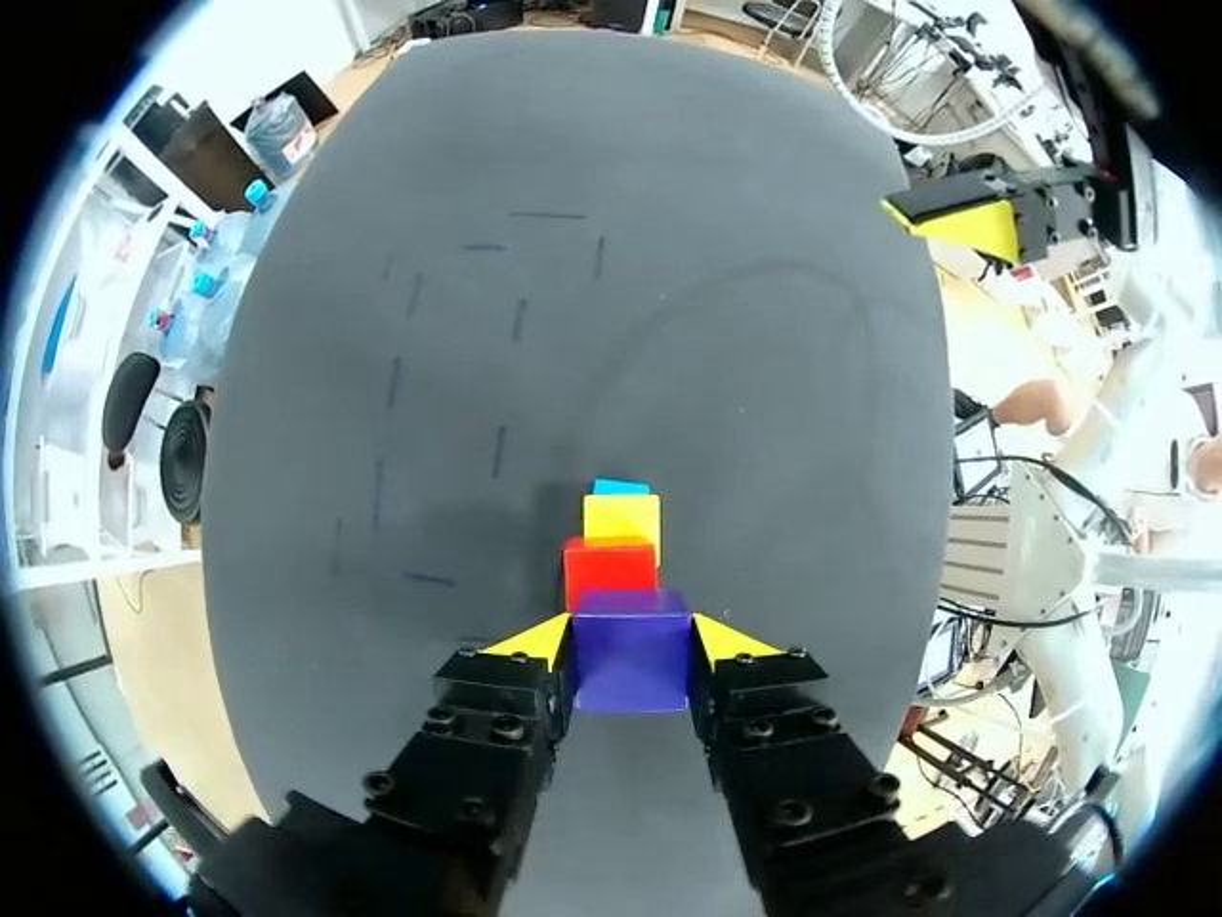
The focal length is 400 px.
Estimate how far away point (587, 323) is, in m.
0.255
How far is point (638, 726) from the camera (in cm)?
24.2
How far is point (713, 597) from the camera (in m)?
0.254
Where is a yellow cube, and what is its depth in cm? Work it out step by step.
Pixel: (608, 514)
Edges: (583, 529), (659, 529)
Apparent span = 659 - 583 = 76 px
Real span ≈ 3.1 cm
Distance = focal length · real span / apparent span = 400 · 3.1 / 76 = 16.3 cm
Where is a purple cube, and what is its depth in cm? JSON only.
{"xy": [631, 631], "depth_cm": 10.2}
